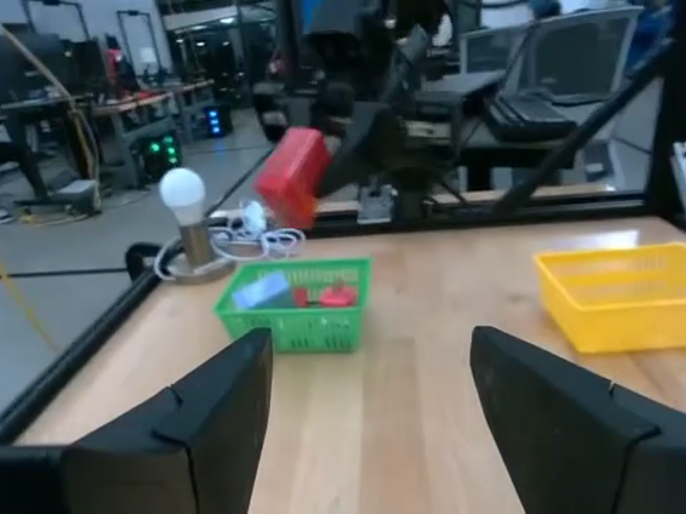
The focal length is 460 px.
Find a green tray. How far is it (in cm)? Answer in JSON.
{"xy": [293, 327], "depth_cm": 45.2}
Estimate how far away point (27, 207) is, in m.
3.988
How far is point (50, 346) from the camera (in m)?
2.069
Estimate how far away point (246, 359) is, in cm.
8.7
